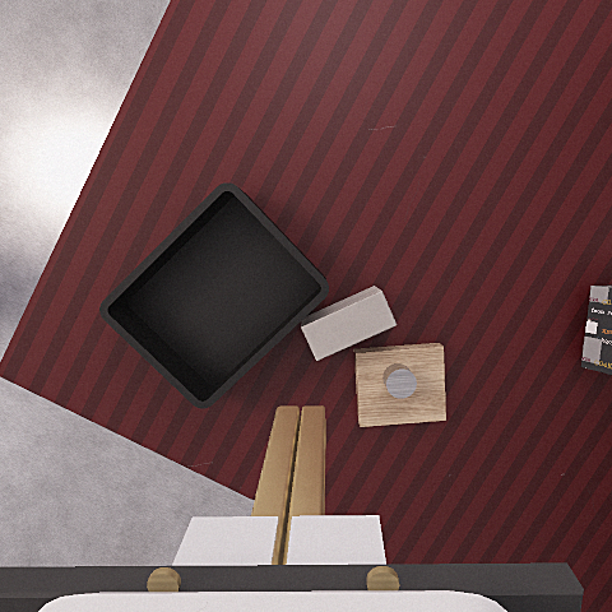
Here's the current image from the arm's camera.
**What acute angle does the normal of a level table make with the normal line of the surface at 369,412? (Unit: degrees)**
0

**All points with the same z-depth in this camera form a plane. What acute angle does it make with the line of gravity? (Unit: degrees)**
82

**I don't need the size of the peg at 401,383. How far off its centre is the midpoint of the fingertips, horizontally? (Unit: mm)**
117

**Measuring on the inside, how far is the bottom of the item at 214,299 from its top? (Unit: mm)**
44

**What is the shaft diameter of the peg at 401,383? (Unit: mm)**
29

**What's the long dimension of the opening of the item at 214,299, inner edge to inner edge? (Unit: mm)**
151

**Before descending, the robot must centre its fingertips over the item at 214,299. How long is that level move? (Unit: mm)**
81

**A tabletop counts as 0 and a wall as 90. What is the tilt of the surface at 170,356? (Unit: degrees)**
89

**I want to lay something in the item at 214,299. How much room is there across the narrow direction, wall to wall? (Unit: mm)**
119

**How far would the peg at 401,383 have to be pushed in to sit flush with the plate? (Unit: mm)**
21

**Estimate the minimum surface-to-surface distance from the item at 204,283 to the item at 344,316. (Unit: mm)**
4

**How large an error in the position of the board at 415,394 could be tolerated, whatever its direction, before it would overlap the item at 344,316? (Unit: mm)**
16

